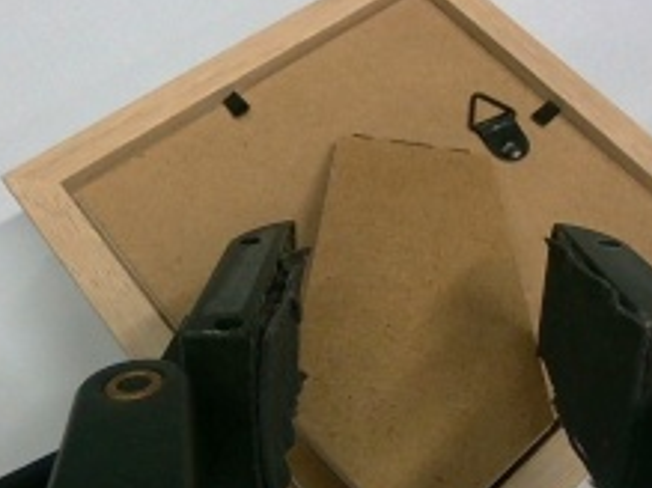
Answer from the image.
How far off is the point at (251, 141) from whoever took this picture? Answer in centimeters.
14.9 centimeters

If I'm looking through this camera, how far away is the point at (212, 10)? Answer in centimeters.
20.4 centimeters

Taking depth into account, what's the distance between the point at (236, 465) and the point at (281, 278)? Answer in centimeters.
2.7 centimeters

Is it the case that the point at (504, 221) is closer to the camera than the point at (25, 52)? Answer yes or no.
yes

